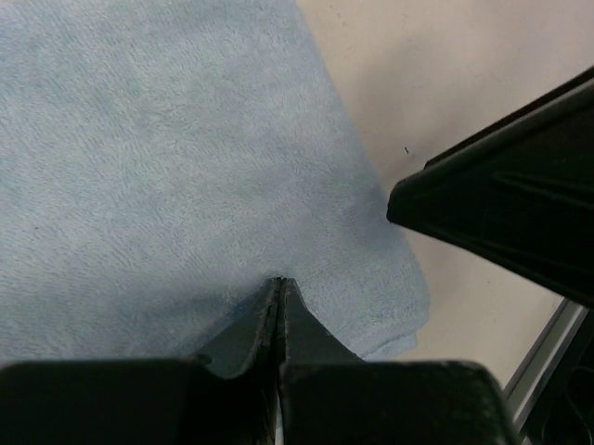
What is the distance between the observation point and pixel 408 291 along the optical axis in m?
0.183

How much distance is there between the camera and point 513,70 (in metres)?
0.247

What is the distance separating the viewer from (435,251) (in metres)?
0.201

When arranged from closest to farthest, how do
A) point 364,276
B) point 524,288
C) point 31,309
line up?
point 31,309 < point 364,276 < point 524,288

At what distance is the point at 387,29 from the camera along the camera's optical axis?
0.634 ft

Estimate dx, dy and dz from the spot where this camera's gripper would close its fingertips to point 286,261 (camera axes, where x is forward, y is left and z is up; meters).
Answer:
(0.004, -0.001, 0.009)

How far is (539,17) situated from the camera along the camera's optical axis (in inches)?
10.50

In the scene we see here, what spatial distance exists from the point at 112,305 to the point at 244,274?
0.047m

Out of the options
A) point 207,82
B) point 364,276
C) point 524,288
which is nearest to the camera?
point 207,82

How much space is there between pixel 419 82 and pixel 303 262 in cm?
12.6

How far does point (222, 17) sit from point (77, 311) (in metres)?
0.122

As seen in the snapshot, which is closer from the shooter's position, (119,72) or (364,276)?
(119,72)

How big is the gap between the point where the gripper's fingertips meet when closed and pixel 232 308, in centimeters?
2.2

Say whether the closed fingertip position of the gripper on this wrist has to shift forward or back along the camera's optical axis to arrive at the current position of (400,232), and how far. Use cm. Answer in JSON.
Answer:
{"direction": "forward", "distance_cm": 3.8}

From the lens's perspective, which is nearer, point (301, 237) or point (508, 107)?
point (301, 237)

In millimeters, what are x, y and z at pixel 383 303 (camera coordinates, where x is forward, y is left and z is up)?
(174, -39, -38)

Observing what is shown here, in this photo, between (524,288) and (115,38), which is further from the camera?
(524,288)

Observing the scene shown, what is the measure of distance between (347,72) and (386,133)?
37mm

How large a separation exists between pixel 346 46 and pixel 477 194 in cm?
11.4

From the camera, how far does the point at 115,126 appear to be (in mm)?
124

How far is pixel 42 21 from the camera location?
11.5 centimetres

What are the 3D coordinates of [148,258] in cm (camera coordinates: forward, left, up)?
(12.4, 5.3, -1.1)

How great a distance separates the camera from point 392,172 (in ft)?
0.622

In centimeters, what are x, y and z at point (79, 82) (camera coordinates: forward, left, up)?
(11.9, 7.5, 4.8)

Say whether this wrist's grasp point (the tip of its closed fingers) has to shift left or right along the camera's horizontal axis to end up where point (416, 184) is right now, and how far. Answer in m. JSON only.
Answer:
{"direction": "right", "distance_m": 0.044}

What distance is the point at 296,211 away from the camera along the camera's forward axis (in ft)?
0.509
